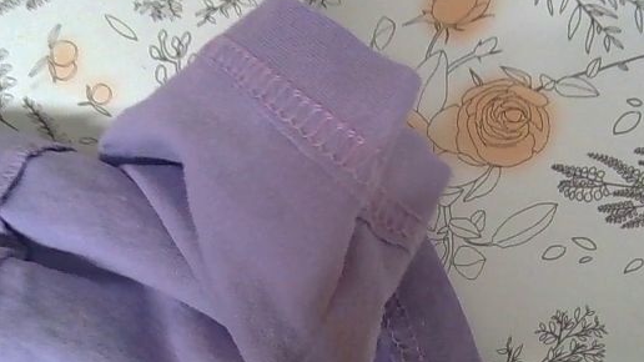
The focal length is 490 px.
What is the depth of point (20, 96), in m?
0.163
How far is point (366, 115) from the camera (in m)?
0.119
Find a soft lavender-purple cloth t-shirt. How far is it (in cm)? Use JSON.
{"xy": [119, 302], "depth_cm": 13.5}
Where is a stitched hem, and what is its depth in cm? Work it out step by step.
Position in the image: (337, 142)
Endpoints: (222, 37), (421, 230)
Apparent size = √((421 - 222)² + (230 - 37)²) = 277 px
Real size ≈ 7.0 cm
Distance from the camera = focal length × real size / apparent size = 490 × 7.0 / 277 = 12.4 cm
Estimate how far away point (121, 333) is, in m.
0.132
